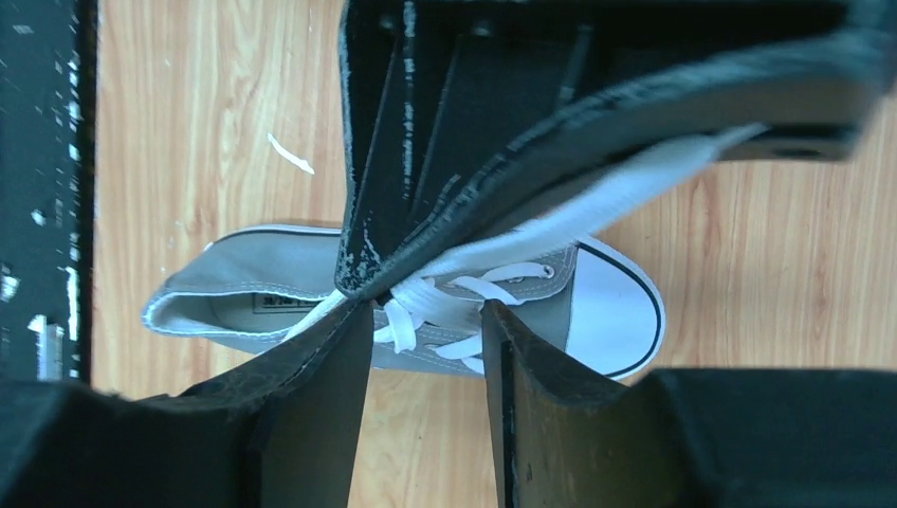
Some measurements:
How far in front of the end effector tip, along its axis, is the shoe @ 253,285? ~4.3 centimetres
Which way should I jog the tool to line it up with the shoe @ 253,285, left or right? left
